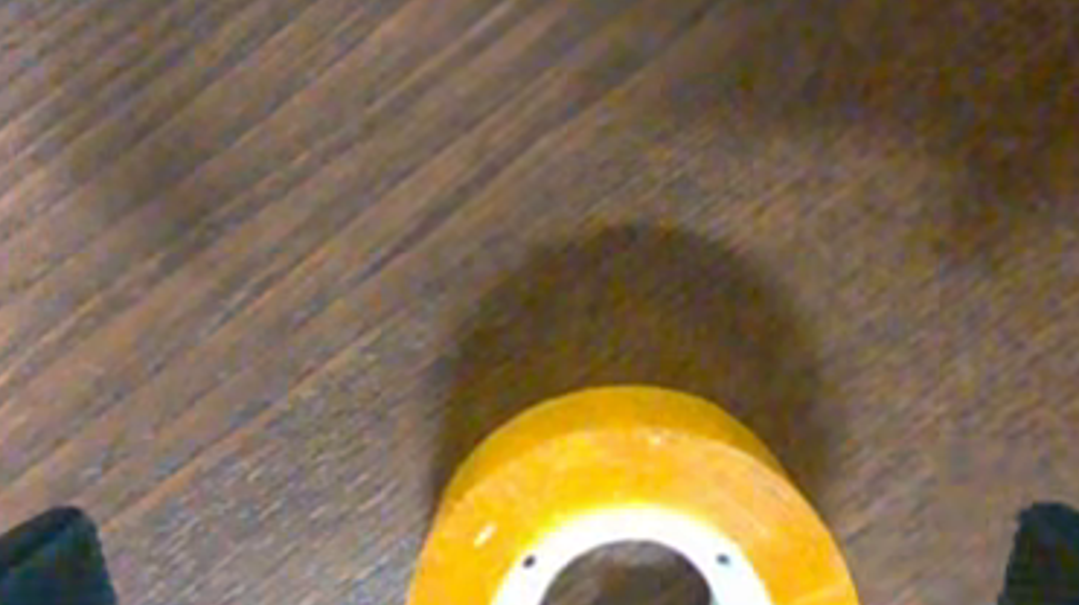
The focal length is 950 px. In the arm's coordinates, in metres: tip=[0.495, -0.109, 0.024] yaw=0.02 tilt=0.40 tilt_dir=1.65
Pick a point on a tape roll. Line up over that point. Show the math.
Tape roll: pixel (620, 463)
Where the gripper would land: (563, 505)
Offset right in the picture ~ 0.007 m
Offset up in the picture ~ 0.006 m
Picture right, in the arm's axes = (cos(yaw), sin(yaw)) = (cos(0.02), sin(0.02)) = (1.000, 0.020)
Picture up, in the arm's axes = (-sin(yaw), cos(yaw)) = (-0.020, 1.000)
Move = offset right * picture right + offset up * picture up = 0.007 * (1.000, 0.020) + 0.006 * (-0.020, 1.000) = (0.007, 0.006) m
New position = tip + move = (0.495, -0.109) + (0.007, 0.006) = (0.502, -0.103) m
Distance to move = sqrt(0.007**2 + 0.006**2) = 0.009 m
Lined up before the move (within 0.02 m)? 0.009 < 0.02, so yes
